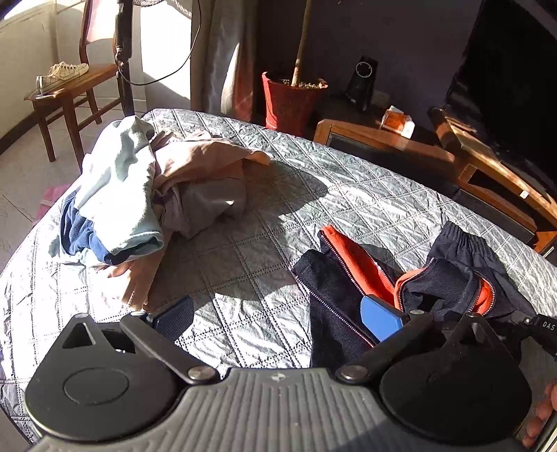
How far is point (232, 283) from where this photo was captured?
0.30 meters

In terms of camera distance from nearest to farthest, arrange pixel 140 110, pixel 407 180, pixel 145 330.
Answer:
1. pixel 145 330
2. pixel 407 180
3. pixel 140 110

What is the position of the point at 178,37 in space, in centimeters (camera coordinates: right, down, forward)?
(-37.6, -75.6, 71.8)

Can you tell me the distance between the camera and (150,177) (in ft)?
0.93

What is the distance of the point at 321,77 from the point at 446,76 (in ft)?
1.87

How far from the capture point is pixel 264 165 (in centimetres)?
43.3

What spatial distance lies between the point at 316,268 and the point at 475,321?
213 millimetres

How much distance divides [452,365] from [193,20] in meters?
1.09

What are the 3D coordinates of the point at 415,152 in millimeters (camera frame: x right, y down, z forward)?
(527, -324, 865)

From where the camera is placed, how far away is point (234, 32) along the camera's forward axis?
73.7cm

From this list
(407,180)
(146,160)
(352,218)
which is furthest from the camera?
(407,180)

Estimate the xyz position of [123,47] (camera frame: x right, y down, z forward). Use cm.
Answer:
(-51.5, -63.1, 57.7)

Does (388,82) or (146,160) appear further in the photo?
(388,82)

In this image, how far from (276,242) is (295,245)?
2.5 centimetres

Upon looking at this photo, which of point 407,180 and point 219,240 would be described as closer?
point 219,240

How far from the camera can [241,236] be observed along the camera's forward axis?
338 millimetres

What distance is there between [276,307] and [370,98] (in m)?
1.01

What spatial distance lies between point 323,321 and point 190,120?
0.48 metres

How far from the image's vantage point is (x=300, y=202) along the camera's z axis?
39.3 centimetres

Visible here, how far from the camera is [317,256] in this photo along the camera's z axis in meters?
0.29

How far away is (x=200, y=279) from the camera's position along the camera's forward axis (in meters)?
0.29

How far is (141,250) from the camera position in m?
0.24

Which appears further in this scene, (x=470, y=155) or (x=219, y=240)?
(x=470, y=155)
